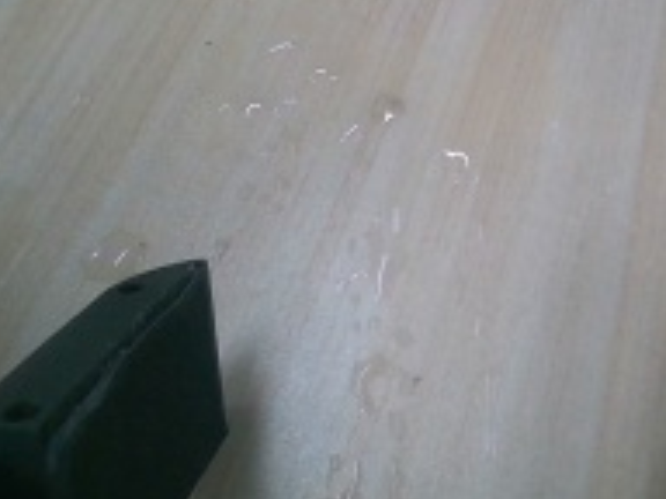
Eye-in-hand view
sensor-to-surface at x=664, y=95 distance:
124 mm
sensor-to-surface at x=71, y=102 distance:
136 mm
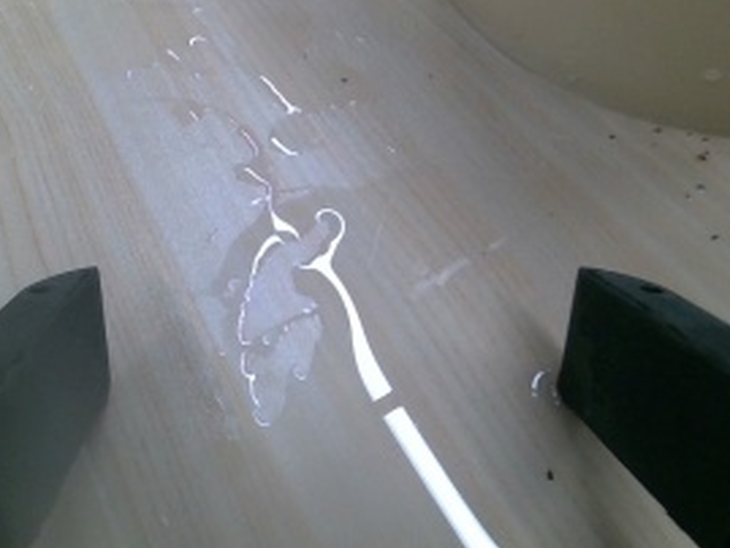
sensor-to-surface at x=712, y=58 distance:
127 mm
sensor-to-surface at x=530, y=221 distance:
125 mm
